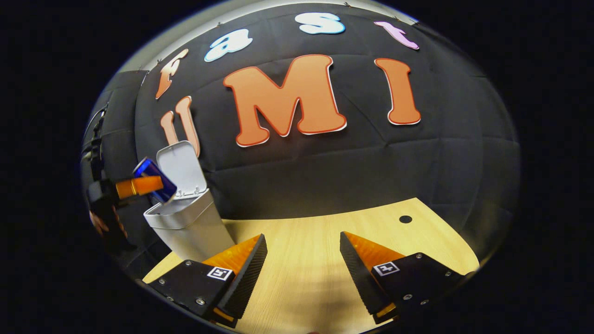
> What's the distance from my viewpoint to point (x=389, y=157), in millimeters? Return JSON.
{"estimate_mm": 500}
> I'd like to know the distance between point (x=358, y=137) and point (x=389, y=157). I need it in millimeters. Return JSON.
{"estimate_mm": 165}
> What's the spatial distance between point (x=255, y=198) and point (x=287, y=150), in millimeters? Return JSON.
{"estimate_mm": 271}
